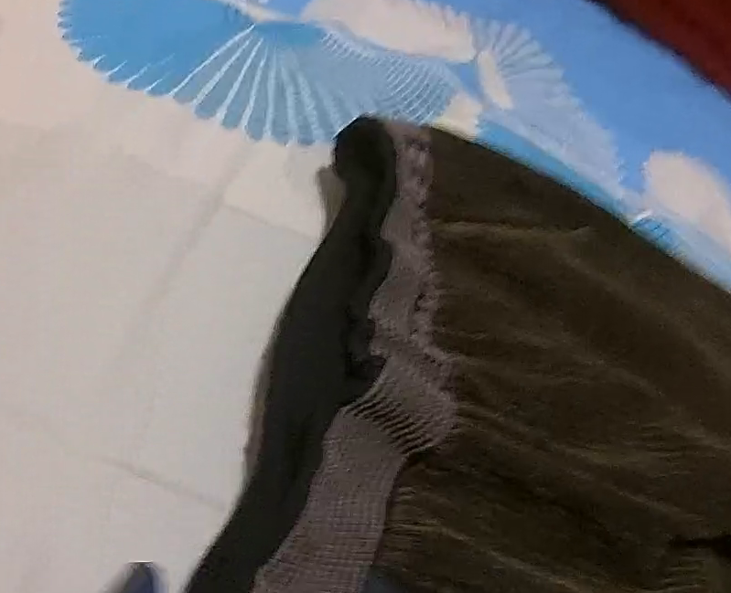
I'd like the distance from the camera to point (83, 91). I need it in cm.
33.7
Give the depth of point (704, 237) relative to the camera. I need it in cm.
51.7
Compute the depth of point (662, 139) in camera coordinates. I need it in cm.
60.1
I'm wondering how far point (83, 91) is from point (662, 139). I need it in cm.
50.9
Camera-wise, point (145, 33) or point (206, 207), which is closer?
point (206, 207)
